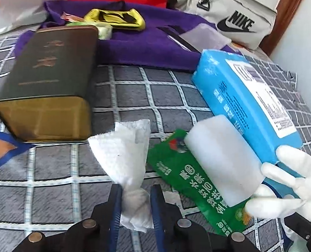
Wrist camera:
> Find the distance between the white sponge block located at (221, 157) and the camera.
In camera coordinates, the white sponge block located at (221, 157) has a depth of 137 mm.
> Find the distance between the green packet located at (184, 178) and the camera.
In camera coordinates, the green packet located at (184, 178) has a depth of 157 mm.
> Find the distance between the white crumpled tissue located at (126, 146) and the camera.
In camera coordinates, the white crumpled tissue located at (126, 146) has a depth of 127 mm.
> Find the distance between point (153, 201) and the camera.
In camera coordinates, point (153, 201) has a depth of 98 mm.
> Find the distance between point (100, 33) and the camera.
In camera coordinates, point (100, 33) has a depth of 220 mm.
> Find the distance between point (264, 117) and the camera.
In camera coordinates, point (264, 117) has a depth of 158 mm.
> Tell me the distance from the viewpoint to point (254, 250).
Point (254, 250) lies at roughly 54 mm from the camera.
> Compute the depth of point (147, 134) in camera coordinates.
The camera sees point (147, 134) at a depth of 146 mm.
